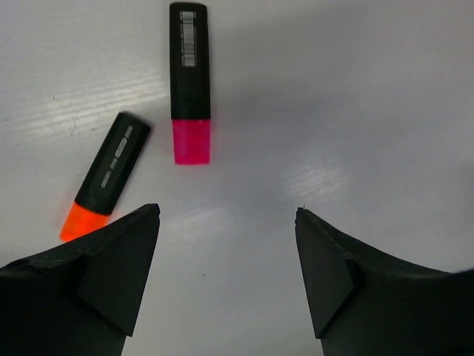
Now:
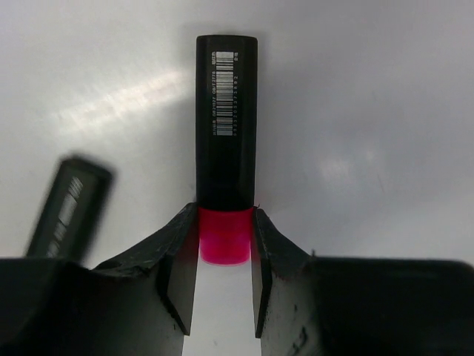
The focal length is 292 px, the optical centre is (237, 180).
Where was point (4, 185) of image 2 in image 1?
[74, 130]
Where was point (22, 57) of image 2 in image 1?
[106, 46]
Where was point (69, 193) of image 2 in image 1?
[124, 137]
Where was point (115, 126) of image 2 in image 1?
[158, 97]
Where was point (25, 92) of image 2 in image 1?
[103, 68]
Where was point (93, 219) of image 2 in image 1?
[135, 159]
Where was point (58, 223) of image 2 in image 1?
[114, 158]
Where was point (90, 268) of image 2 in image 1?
on the gripper
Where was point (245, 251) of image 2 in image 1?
on the gripper
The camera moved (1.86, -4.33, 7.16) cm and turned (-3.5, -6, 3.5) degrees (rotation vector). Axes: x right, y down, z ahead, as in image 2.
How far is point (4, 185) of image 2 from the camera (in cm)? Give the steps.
Same point in image 1: (74, 130)
Lens distortion: small
Corrected for the turn = (74, 130) rotated by (3.5, 6, -3.5) degrees = (107, 123)
Disparity in x = 107 - 4 = 103 px
Pixels from centre = 107 - 237 = -130 px
Depth = (focal length * move right - pixels from centre * move ahead) / disparity = (292 * 1.86 - (-130) * 7.16) / 103 = (543.12 - (-930.8)) / 103 = 1473.92 / 103 = 14.3 cm
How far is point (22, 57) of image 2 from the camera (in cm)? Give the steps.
Same point in image 1: (106, 46)
Lens distortion: small
Corrected for the turn = (106, 46) rotated by (3.5, 6, -3.5) degrees = (130, 37)
Disparity in x = 130 - 22 = 108 px
Pixels from centre = 130 - 237 = -107 px
Depth = (focal length * move right - pixels from centre * move ahead) / disparity = (292 * 1.86 - (-107) * 7.16) / 108 = (543.12 - (-766.12)) / 108 = 1309.24 / 108 = 12.1 cm
